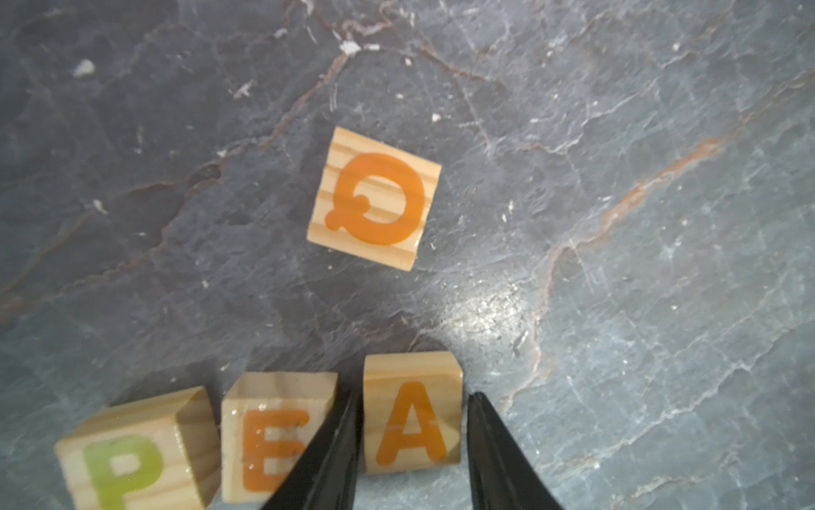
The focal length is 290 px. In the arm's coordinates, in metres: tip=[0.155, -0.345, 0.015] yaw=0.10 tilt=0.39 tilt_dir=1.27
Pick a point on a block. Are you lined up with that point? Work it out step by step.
Block: pixel (412, 420)
Going straight down, the gripper lands at: (411, 408)
Gap right in the image ≈ -0.001 m
Gap up in the image ≈ 0.004 m
Image right, in the arm's axes = (cos(yaw), sin(yaw)) = (cos(0.10), sin(0.10)) = (0.995, 0.100)
Image up, in the arm's axes = (-sin(yaw), cos(yaw)) = (-0.100, 0.995)
Move = gap right × image right + gap up × image up = -0.001 × (0.995, 0.100) + 0.004 × (-0.100, 0.995) = (-0.001, 0.004) m
New position = tip + move = (0.155, -0.345) + (-0.001, 0.004) = (0.154, -0.341) m
Length of the move = √((-0.001)² + 0.004²) = 0.004 m
Lined up (within 0.02 m)? 0.004 < 0.02, so yes
